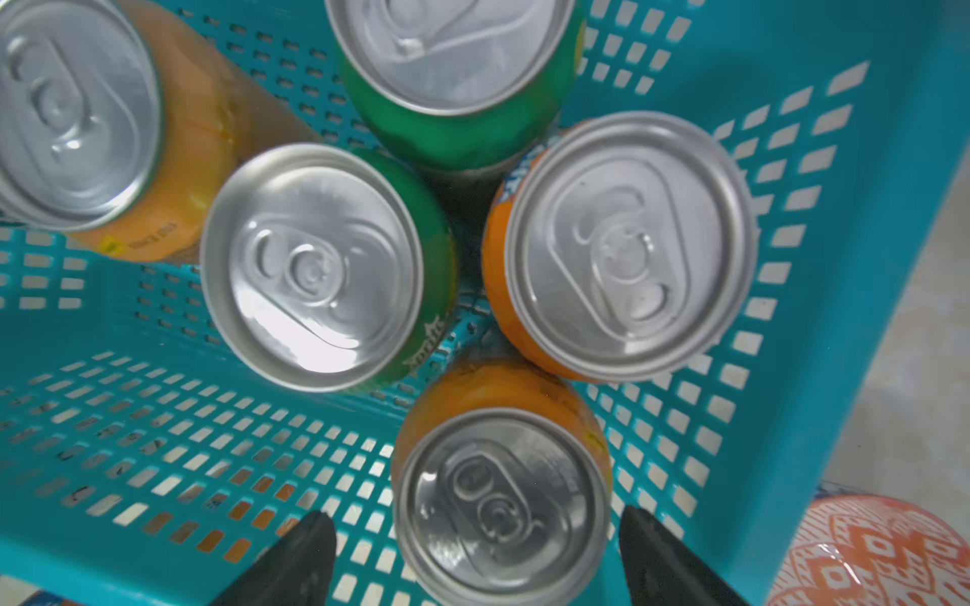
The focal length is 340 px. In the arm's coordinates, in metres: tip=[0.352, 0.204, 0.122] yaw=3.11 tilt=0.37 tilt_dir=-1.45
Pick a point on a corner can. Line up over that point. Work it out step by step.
Corner can: at (504, 504)
Spot straight below the gripper: (481, 514)
Gap right in the picture ≈ 0.006 m
Gap up in the picture ≈ 0.010 m
Picture right, in the arm's axes = (cos(yaw), sin(yaw)) = (cos(3.11), sin(3.11)) = (-1.000, 0.032)
Picture up, in the arm's axes = (-sin(yaw), cos(yaw)) = (-0.032, -1.000)
Move = gap right × picture right + gap up × picture up = 0.006 × (-1.000, 0.032) + 0.010 × (-0.032, -1.000) = (-0.006, -0.010) m
Goal = tip + move = (0.352, 0.204) + (-0.006, -0.010) = (0.346, 0.194) m
Distance to move = √((-0.006)² + (-0.010)²) = 0.012 m
Lined up before moving (within 0.02 m)? 0.012 < 0.02, so yes
